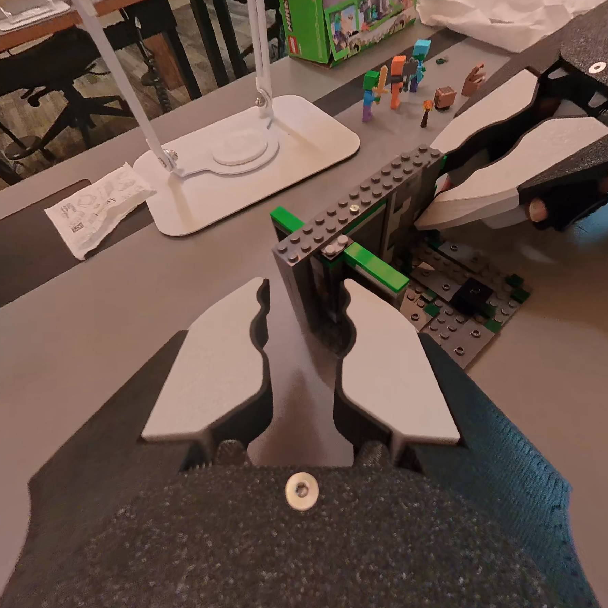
Compute the depth of pixel x=277, y=104 in camera coordinates.
=> 35.0 centimetres
Checking: how far is pixel x=139, y=312 from my camera right now?
=> 21.9 centimetres
pixel x=176, y=236 further than 39 centimetres from cam
=> no
From this vantage point, how far off is pixel x=208, y=182?
=> 28.6 centimetres
Of pixel x=211, y=287 and pixel x=119, y=25, which sits deeper in the scene?
=> pixel x=119, y=25
